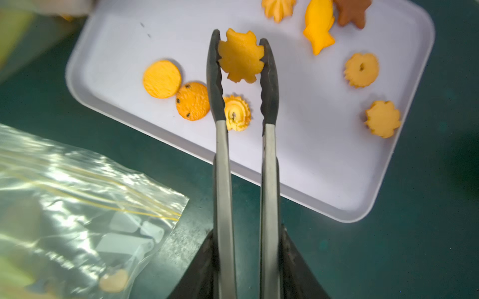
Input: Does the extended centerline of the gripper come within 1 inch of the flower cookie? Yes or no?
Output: No
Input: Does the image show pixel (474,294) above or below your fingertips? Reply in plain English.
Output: Pixel (474,294) appears below the fingertips in the image.
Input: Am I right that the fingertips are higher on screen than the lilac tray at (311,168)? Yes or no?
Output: No.
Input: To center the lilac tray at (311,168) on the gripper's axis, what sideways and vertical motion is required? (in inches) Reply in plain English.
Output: Shift 3.2 inches to the right and 1.1 inches down.
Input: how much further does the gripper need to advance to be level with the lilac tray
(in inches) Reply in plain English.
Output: 4.5 inches in the pointing direction.
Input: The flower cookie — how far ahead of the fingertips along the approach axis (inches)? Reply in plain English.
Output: 2.8 inches or so.
